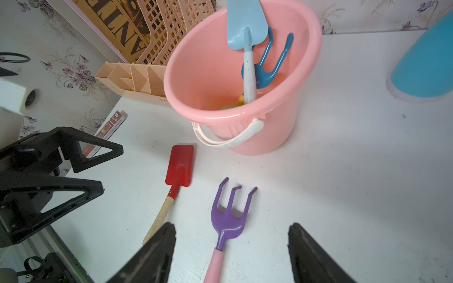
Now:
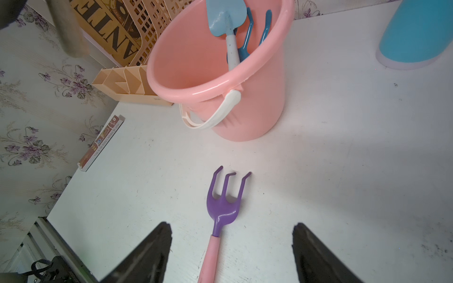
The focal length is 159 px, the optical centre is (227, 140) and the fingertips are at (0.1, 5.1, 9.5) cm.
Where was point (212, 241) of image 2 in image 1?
[215, 254]
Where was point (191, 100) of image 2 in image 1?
[212, 122]
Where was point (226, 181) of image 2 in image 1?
[232, 195]
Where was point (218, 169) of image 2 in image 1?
[224, 180]
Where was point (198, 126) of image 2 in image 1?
[214, 144]
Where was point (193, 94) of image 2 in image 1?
[215, 118]
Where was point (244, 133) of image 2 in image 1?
[254, 148]
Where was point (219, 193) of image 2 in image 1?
[224, 206]
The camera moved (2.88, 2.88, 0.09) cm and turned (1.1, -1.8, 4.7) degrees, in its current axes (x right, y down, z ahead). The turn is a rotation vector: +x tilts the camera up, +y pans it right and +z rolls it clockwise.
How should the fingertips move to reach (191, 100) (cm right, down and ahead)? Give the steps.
In image 1: (212, 122)
Lens distortion: small
Without the rotation = (212, 122) rotated by (-1.1, 1.8, -4.7) degrees = (216, 126)
Shift in y = 126 - 100 = 26 px
Pixels from centre = 126 - 140 = -14 px
Depth = (focal length * move down - pixels from centre * move ahead) / shift = (159 * 2.88 - (-14) * 0.09) / 26 = (457.92 - (-1.26)) / 26 = 459.18 / 26 = 17.7 cm
Right of the camera ≈ -4.1 cm
Down from the camera ≈ -4.2 cm
From the fingertips = (right, down, depth) - fingertips = (-4.1, -4.2, 17.7) - (0.1, 5.1, 9.5) = (-4.2, -9.3, 8.2) cm
Is that point where the fingertips would close? no
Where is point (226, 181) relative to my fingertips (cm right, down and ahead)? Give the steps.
In image 1: (232, 195)
Lens distortion: small, but non-square pixels can throw off triangulation
Depth ≈ 29.1 cm
Right of the camera ≈ -0.2 cm
Down from the camera ≈ 7.0 cm
From the fingertips = (right, down, depth) - fingertips = (-0.2, 7.0, 29.1) - (0.1, 5.1, 9.5) = (-0.3, 1.9, 19.6) cm
Is that point where the fingertips would close? no
